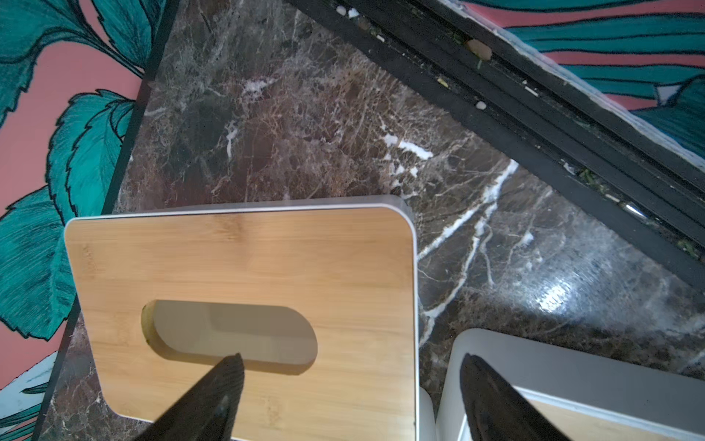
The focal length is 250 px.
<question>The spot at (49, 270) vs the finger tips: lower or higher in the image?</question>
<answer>The spot at (49, 270) is higher in the image.</answer>
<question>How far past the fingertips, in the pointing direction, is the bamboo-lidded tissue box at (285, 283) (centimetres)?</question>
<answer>3.6 cm along the approach axis.</answer>
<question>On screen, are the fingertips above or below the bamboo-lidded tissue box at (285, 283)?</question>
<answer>In the camera image, the fingertips are below the bamboo-lidded tissue box at (285, 283).</answer>
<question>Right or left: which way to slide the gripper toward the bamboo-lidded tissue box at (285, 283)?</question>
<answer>Left.</answer>
